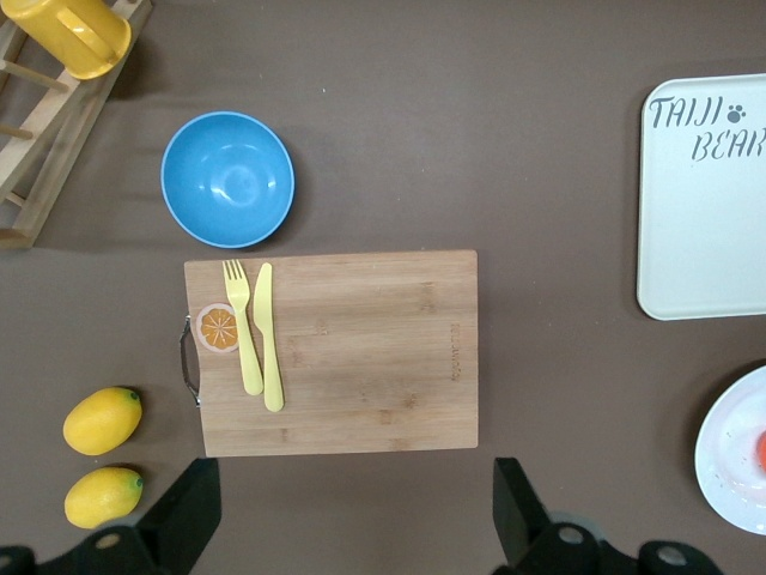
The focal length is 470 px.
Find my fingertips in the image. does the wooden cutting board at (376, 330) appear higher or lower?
In the image, the wooden cutting board at (376, 330) appears higher than the fingertips.
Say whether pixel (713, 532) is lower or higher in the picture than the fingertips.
Pixel (713, 532) is lower in the picture.
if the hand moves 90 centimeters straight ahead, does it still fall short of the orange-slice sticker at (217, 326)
nope
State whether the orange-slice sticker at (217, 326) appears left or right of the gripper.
Left, no doubt.
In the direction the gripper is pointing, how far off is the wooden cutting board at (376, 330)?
373 millimeters in the pointing direction.
